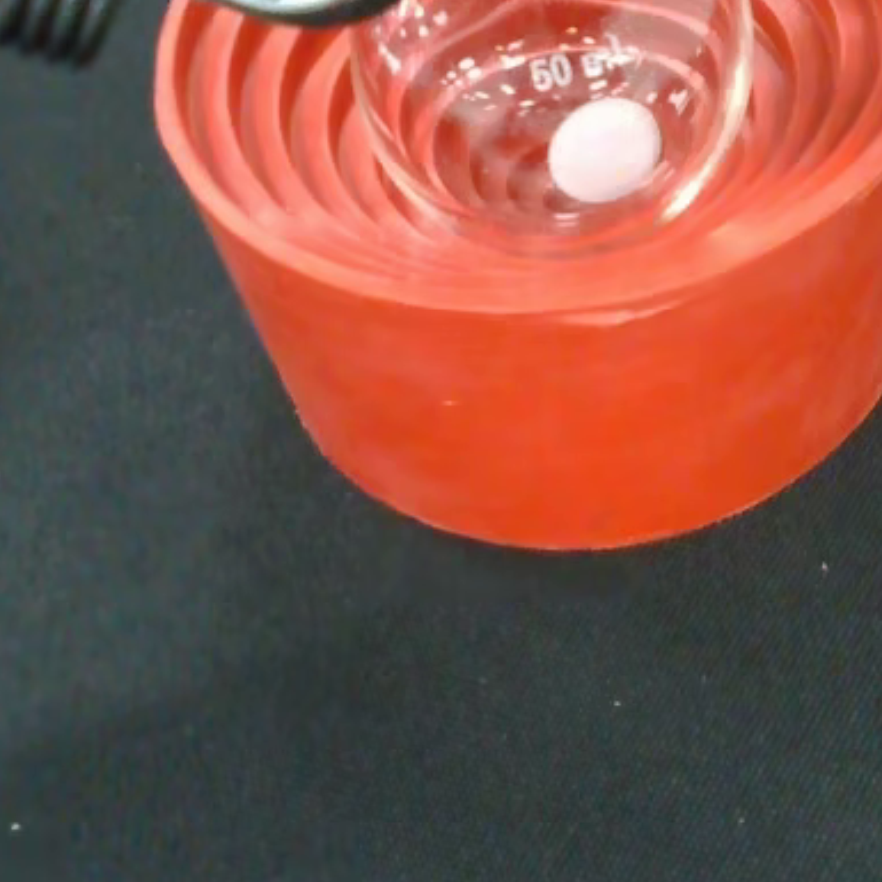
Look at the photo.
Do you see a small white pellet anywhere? Yes.
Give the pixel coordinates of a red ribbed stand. column 562, row 342
